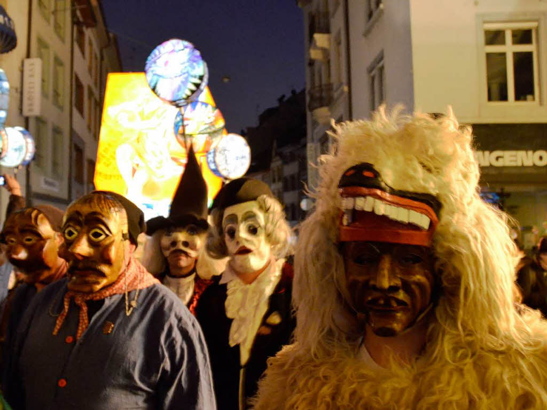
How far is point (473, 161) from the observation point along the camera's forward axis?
159cm

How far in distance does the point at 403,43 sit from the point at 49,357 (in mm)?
9038

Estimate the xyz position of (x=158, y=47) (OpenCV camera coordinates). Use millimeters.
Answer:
(-1577, -2162, 7336)

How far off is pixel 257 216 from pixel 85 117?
65.7 feet

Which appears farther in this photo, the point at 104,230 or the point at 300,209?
the point at 300,209

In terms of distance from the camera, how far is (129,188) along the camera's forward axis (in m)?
8.81

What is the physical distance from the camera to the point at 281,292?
9.96 feet

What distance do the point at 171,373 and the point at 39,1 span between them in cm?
1585

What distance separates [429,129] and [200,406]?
1.32 meters

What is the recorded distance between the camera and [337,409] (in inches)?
60.6

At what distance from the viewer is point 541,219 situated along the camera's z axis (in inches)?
381

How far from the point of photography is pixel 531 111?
9484 millimetres

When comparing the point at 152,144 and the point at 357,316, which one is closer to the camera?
the point at 357,316

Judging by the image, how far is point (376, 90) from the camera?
12.0 meters

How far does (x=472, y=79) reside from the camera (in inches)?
364

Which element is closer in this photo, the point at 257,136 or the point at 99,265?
the point at 99,265

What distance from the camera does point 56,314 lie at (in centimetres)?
216

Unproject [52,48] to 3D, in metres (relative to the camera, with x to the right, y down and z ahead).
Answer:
(-6.79, -4.80, 16.34)

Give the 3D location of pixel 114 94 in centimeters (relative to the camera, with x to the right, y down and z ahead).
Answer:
(-286, -198, 959)

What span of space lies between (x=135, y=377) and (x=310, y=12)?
67.0 feet

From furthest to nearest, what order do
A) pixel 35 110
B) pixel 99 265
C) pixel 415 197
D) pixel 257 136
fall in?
pixel 257 136
pixel 35 110
pixel 99 265
pixel 415 197

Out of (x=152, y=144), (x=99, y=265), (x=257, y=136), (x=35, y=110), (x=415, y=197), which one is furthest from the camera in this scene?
(x=257, y=136)

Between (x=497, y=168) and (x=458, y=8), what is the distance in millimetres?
2879
